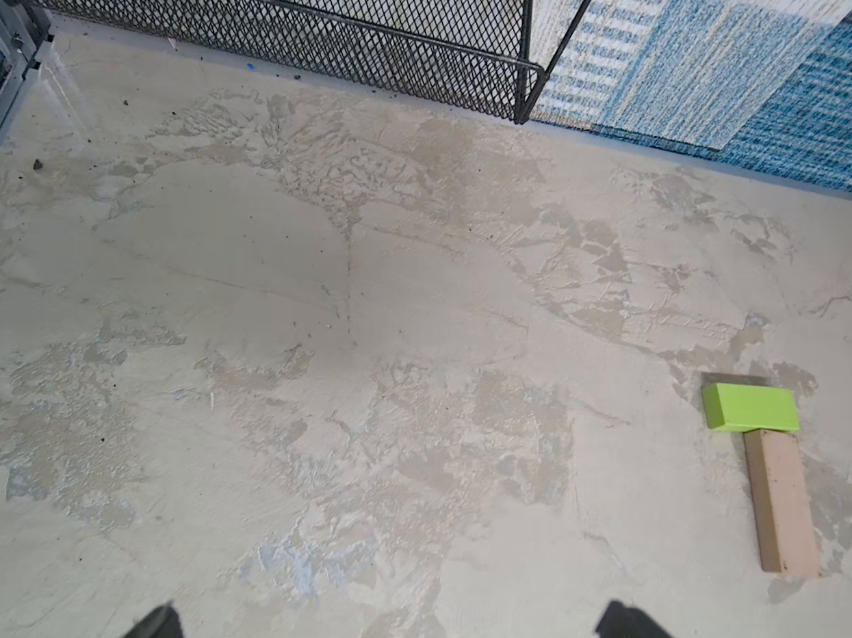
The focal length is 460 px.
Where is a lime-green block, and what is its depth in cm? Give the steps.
Location: (741, 409)
Opposite edges: (704, 407), (794, 407)
Size in the image = 794 - 704 = 90 px
Physical size ~ 6.5 cm
Distance = focal length * physical size / size in the image = 460 * 6.5 / 90 = 33.2 cm
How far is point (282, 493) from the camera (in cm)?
27.4
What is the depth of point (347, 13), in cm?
34.2
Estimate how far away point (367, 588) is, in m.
0.265
